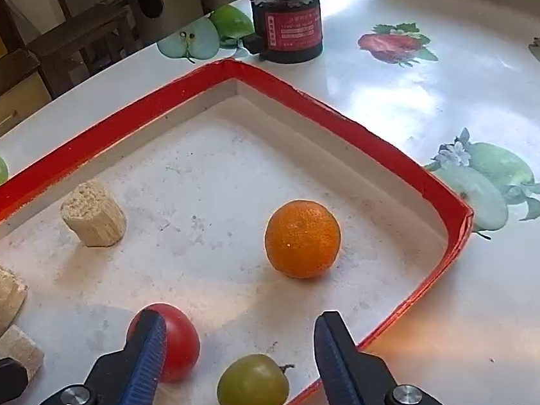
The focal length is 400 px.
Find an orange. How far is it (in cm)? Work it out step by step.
Location: (303, 232)
Opposite edges: (302, 200), (302, 278)
Size in pixels = 278 - 200 = 78 px
Real size: about 3.4 cm
Depth = focal length * real size / size in pixels = 400 * 3.4 / 78 = 17.4 cm
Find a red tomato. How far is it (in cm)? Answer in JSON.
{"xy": [182, 337], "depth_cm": 15.1}
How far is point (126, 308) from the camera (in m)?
0.190
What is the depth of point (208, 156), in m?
0.249
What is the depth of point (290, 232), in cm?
16.8
